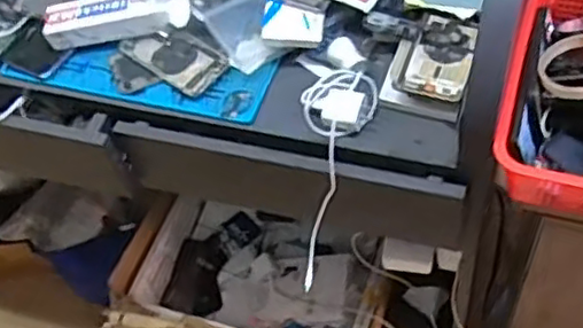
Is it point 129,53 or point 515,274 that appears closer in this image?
point 129,53

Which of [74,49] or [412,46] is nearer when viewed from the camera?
[412,46]

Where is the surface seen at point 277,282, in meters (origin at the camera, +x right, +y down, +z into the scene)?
(-0.026, 0.216, 1.307)

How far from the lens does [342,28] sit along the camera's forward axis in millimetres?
884

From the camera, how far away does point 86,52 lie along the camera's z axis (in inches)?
37.85

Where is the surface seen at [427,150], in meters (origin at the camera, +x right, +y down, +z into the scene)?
(0.154, -0.015, 0.807)

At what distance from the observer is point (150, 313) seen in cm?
126.3

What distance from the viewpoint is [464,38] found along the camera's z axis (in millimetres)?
837

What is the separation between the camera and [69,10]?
3.128 feet

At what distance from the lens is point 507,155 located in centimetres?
71.0

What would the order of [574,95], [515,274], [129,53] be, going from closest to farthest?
[574,95] < [129,53] < [515,274]

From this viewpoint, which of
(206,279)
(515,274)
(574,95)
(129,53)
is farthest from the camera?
(515,274)

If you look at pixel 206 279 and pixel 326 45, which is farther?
pixel 206 279

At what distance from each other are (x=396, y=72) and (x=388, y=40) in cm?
5.0

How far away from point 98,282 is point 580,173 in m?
1.043

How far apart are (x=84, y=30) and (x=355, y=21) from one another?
34.1 centimetres

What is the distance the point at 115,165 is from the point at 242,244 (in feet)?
1.509

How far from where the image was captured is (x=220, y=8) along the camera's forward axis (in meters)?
0.931

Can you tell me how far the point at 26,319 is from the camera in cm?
160.4

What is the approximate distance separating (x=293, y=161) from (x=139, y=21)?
0.895ft

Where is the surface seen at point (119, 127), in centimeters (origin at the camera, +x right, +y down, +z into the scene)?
(-21.1, -4.4, 91.5)

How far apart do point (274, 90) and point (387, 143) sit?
16.3 centimetres

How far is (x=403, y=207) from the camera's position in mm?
837
